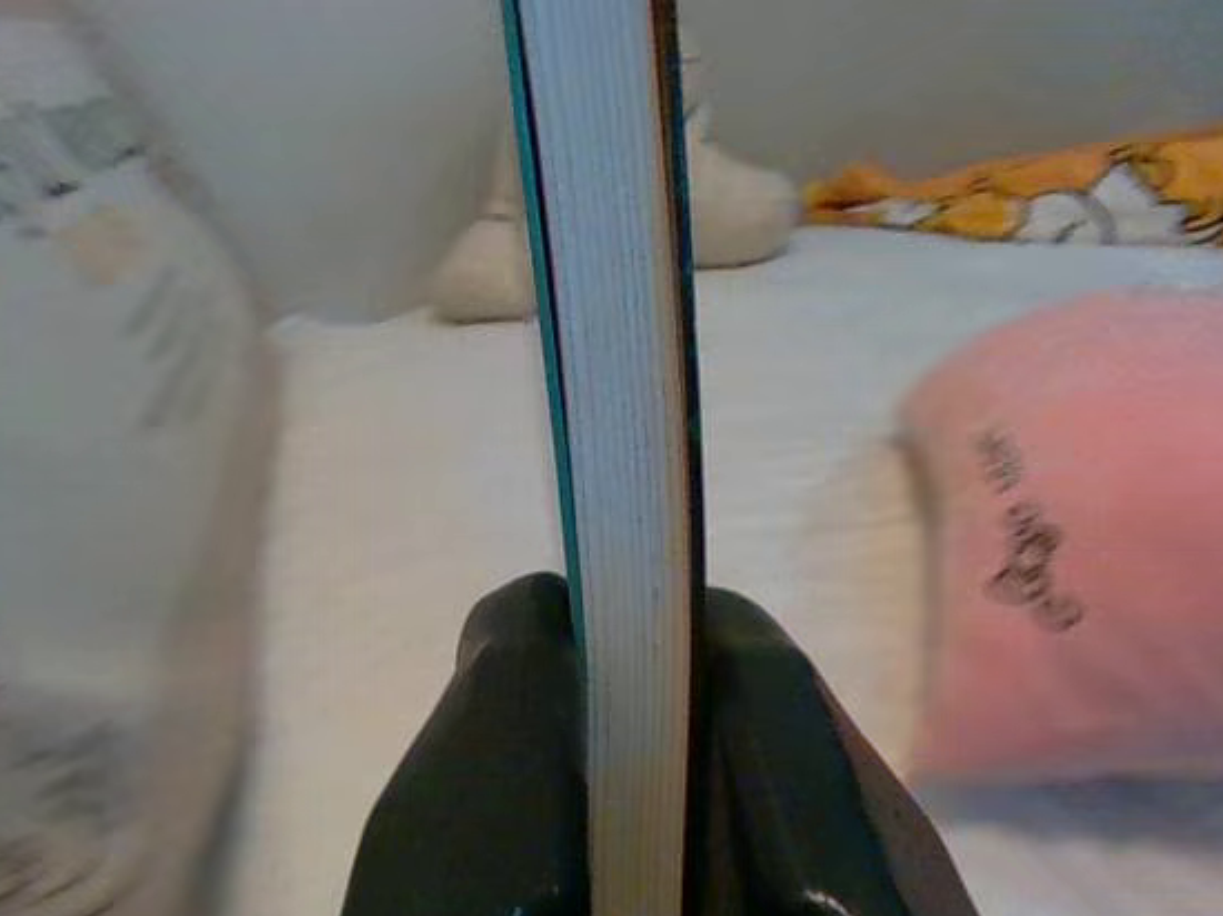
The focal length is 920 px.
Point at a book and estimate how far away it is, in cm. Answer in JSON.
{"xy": [597, 101], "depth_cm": 6.7}
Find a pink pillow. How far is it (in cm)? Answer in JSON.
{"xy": [1081, 443], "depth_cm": 37.7}
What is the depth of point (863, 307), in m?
0.915
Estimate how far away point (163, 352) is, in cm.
61.5
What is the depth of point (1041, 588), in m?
0.346
